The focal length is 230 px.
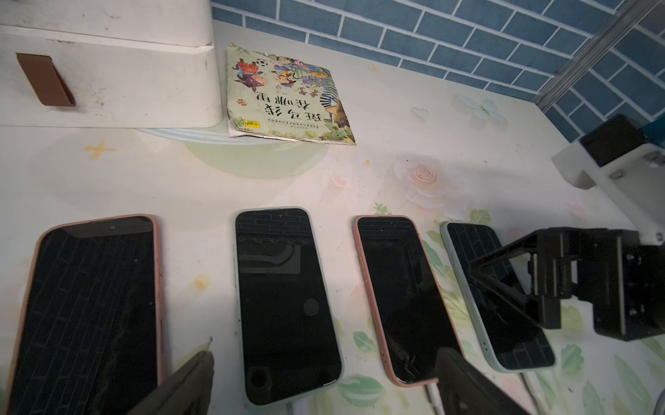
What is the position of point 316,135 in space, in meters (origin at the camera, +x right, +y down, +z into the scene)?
(-0.011, -0.106, 0.306)

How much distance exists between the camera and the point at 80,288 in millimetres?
160

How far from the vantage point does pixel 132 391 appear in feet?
0.464

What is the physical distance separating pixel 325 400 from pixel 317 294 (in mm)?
70

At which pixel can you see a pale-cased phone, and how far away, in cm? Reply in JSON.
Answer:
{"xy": [284, 298], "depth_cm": 19.0}

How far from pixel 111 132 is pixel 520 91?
2.847ft

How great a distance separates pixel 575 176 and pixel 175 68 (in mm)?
347

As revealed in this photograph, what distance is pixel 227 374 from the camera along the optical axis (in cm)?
16.0

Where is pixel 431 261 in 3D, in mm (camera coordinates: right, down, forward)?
(117, 41, 256)

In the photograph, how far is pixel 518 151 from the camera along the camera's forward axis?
44.8 cm

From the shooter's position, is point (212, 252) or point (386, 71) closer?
point (212, 252)

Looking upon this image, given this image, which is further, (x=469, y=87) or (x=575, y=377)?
(x=469, y=87)

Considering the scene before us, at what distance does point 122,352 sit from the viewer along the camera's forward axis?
0.489ft

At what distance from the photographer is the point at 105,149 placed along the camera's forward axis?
0.224m

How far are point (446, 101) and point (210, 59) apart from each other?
0.449 metres

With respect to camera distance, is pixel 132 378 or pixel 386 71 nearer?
pixel 132 378

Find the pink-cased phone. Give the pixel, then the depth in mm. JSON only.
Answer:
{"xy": [402, 294], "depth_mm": 216}

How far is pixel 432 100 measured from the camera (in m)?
0.467

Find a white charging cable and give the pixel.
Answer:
[433, 395]

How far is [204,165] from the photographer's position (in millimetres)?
243
